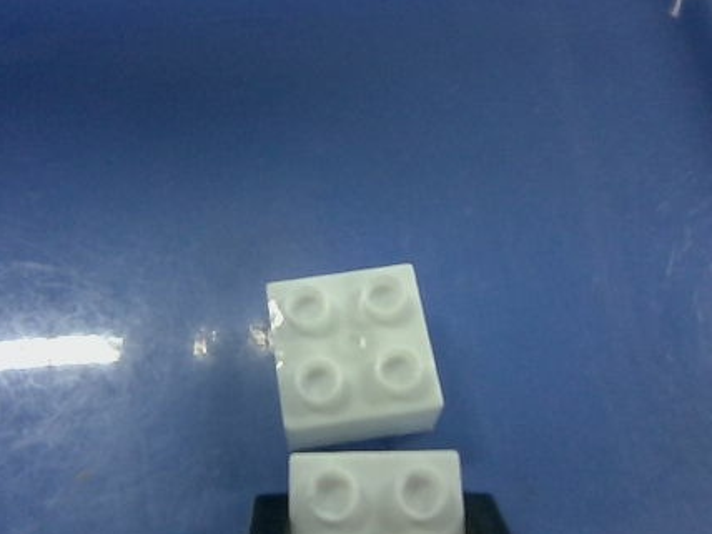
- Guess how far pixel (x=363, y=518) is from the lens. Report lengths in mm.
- approx. 140mm
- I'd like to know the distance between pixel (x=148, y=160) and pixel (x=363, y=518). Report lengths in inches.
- approx. 4.3in
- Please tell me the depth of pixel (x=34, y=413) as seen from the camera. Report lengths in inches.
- approx. 6.7in
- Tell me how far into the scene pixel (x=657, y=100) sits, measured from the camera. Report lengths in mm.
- approx. 210mm
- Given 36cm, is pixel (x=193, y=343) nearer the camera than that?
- yes
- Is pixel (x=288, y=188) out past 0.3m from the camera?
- no
